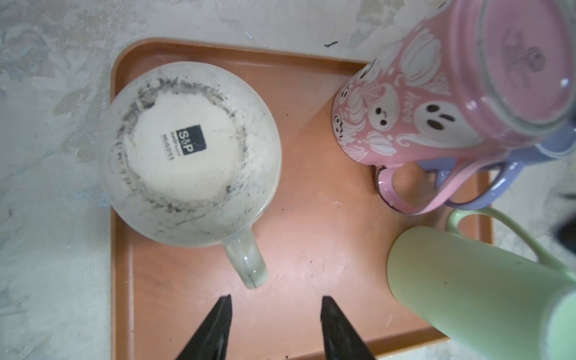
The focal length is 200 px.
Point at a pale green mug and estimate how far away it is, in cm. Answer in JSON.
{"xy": [499, 300], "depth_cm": 13.1}
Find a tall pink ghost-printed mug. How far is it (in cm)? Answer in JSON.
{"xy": [466, 93], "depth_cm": 9.2}
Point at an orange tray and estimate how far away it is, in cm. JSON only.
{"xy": [327, 229], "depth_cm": 19.7}
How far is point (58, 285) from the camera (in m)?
0.152
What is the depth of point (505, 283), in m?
0.133
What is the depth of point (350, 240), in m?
0.202
